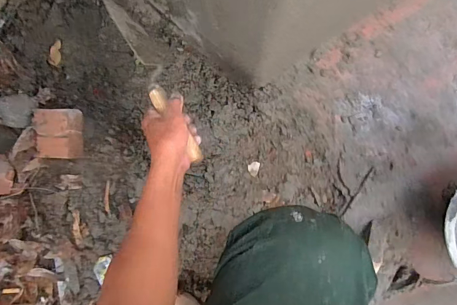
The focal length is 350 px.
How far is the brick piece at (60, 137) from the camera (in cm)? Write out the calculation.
Opposite edges: (32, 127), (83, 127)
Actual span ≈ 10.0 cm
Span in the image = 83 - 32 = 51 px
Distance from the camera = focal length · actual span / span in the image = 350 · 10.0 / 51 = 68.6 cm
